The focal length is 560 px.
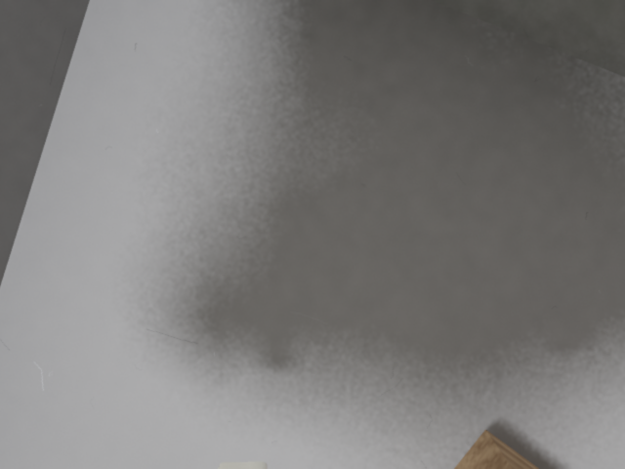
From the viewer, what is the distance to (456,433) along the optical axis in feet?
0.519

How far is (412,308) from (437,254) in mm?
16

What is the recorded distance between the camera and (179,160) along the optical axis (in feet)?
0.493

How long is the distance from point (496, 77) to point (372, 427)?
0.337 feet

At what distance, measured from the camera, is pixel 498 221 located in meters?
0.152

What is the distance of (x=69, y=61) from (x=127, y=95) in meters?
0.017

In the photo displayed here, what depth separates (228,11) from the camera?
14.6cm

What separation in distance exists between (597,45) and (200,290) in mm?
120

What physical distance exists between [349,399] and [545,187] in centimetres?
8.0

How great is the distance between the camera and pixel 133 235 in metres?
0.152

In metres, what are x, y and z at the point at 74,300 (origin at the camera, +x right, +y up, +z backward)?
(-0.064, -0.018, -0.154)

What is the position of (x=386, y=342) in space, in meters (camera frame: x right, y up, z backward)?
(0.021, -0.030, -0.155)

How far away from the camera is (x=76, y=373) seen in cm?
15.6

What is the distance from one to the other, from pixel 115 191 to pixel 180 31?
45 millimetres

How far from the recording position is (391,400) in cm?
15.7

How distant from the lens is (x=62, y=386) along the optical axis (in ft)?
0.514

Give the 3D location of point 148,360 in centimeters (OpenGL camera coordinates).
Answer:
(-4.5, -3.5, -15.6)

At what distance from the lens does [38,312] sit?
15.4 cm
